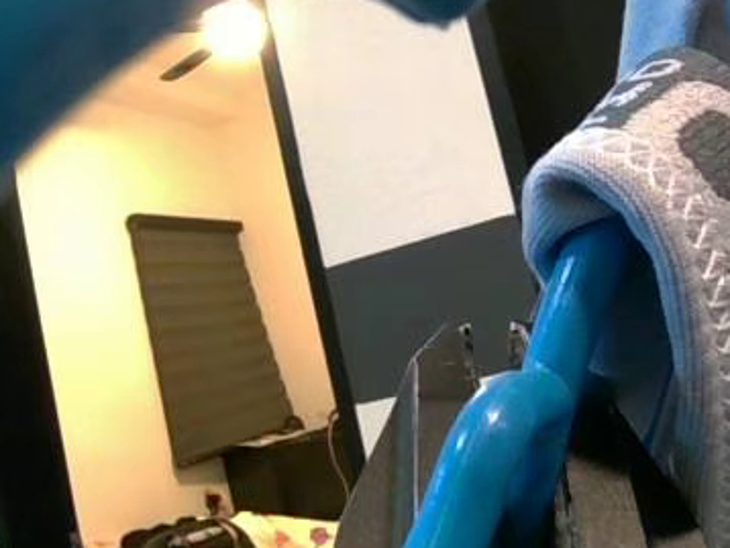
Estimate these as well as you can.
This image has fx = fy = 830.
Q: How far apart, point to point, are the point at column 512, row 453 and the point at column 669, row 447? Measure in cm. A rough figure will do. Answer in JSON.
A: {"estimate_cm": 3}
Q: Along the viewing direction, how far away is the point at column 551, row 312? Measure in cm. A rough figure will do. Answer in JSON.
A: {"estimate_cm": 8}
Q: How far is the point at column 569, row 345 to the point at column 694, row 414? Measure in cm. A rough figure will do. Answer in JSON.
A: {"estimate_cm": 2}
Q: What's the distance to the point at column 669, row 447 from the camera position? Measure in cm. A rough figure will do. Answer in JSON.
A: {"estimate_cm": 9}
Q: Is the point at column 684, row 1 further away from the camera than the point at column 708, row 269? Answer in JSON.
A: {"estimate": true}
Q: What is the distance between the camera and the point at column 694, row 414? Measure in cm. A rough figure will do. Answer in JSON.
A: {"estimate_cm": 9}
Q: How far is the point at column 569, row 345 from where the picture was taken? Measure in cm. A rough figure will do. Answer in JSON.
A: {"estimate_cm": 8}
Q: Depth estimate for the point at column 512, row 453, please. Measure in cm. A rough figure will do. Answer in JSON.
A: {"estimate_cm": 7}
